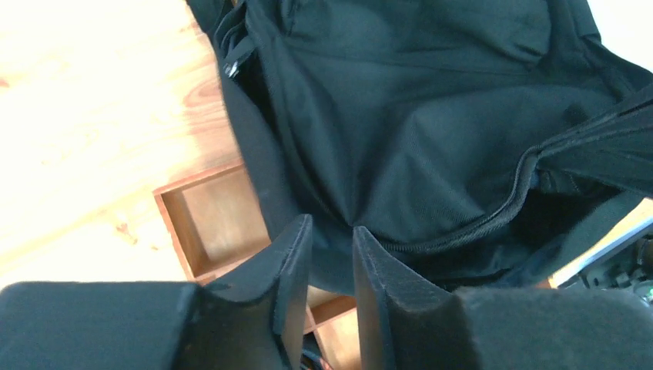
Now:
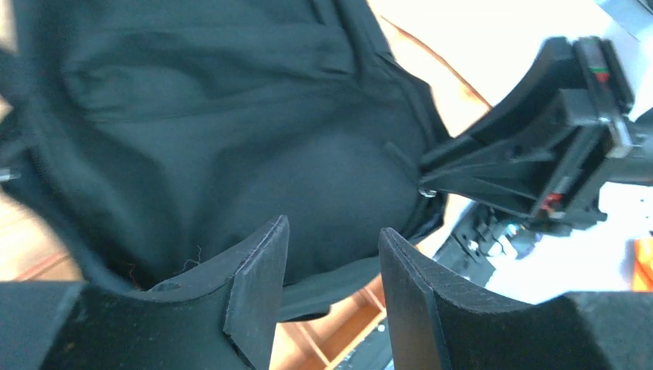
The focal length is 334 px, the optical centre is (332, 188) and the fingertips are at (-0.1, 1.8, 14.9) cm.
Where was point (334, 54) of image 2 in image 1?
[531, 30]
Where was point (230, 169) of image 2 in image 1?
[393, 118]
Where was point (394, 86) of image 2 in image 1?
[594, 75]
